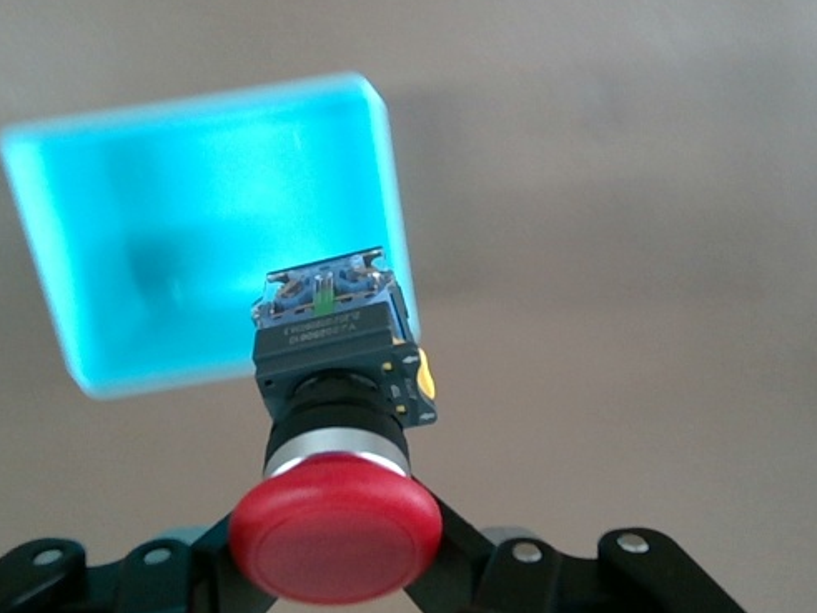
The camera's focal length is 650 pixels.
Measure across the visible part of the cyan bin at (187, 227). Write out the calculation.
Real span ≈ 16.4 cm
Opposite edges: (34, 266), (400, 209)
Span in the image = √((400 - 34)² + (266 - 209)²) = 370 px
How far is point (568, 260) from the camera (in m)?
0.343
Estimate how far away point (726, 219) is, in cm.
34.3
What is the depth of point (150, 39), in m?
0.298
